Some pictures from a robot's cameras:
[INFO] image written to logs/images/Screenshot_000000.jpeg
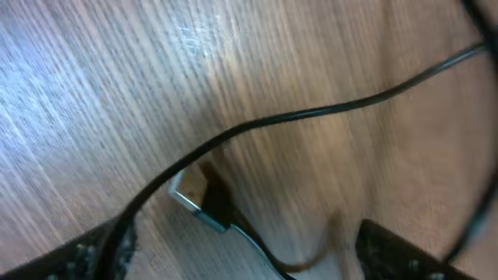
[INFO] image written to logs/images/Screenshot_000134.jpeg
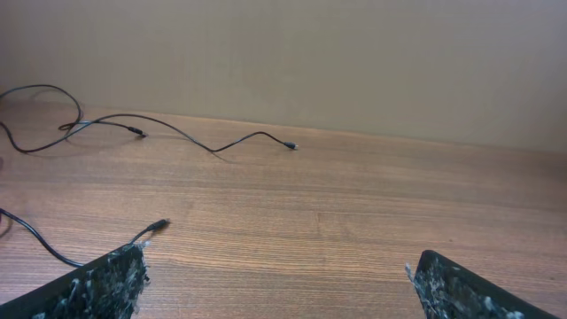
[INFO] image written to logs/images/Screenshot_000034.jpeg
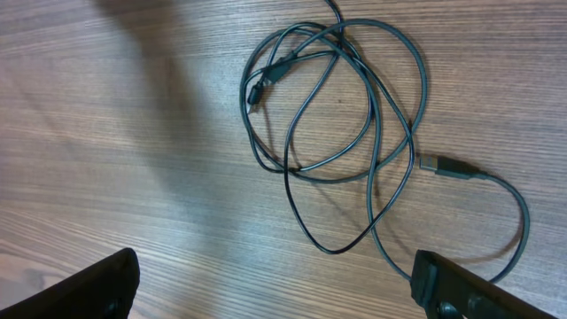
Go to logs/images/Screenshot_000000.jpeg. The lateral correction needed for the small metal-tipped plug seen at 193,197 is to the left.
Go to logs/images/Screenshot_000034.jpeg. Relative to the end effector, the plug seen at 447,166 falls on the right.
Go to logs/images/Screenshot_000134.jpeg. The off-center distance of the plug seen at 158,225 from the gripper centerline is 0.144 m to the left.
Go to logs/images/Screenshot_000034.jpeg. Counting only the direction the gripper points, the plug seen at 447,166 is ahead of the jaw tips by 0.134 m.
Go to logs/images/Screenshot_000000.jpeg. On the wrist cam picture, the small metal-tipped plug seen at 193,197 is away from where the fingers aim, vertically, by 0.011 m up.
